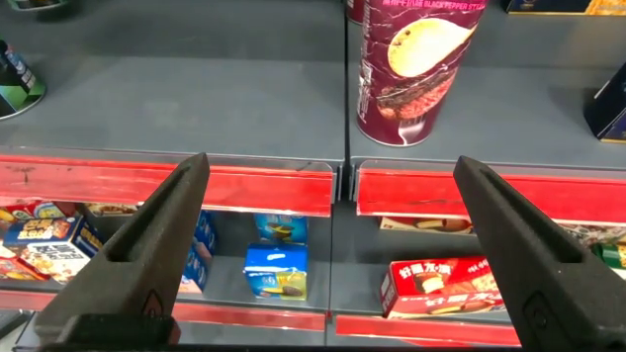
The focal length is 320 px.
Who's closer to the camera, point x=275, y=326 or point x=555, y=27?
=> point x=555, y=27
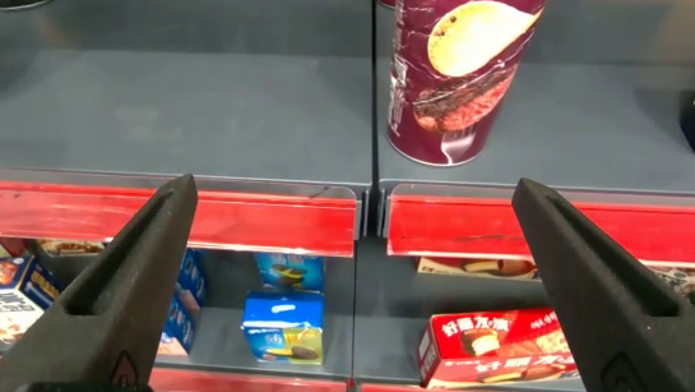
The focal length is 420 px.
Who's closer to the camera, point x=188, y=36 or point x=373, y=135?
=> point x=373, y=135
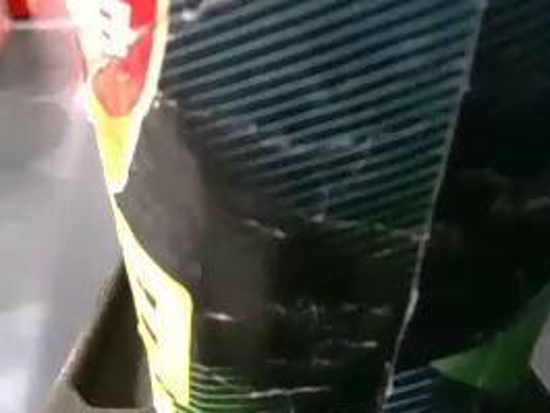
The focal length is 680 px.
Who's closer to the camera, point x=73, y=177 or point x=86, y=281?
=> point x=86, y=281
